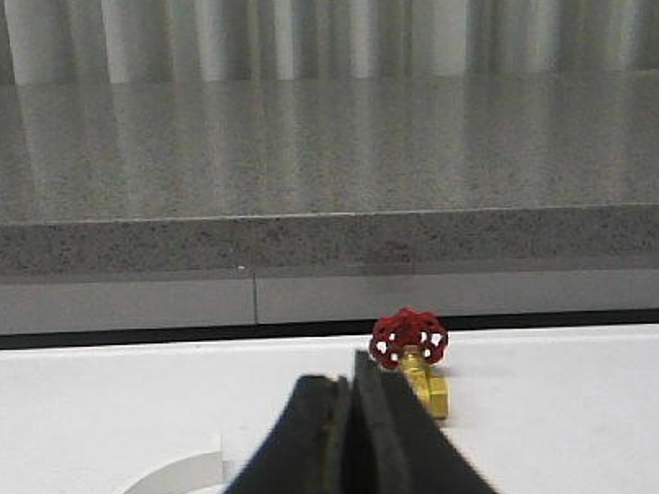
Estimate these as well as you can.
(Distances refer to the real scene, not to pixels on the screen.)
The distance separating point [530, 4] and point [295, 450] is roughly 1023 mm.
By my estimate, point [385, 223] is 560 mm from the camera.
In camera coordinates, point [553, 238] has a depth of 562 mm.
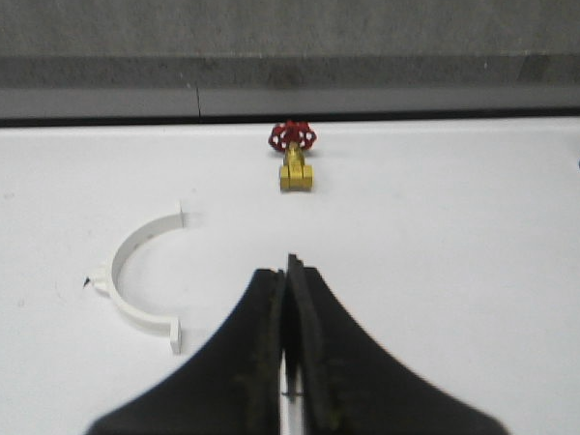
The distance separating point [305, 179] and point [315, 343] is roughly 398 mm.
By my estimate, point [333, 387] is 70 mm from the camera.
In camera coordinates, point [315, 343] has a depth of 85 mm.
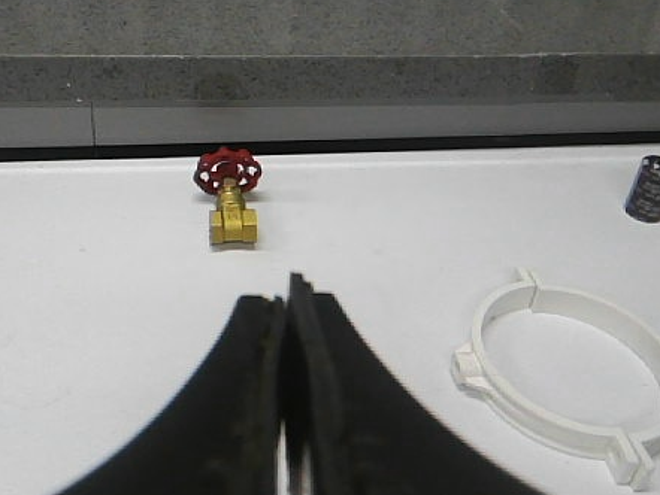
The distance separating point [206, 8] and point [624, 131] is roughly 393 mm.
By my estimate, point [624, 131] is 680 mm from the camera.
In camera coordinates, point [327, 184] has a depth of 598 mm.
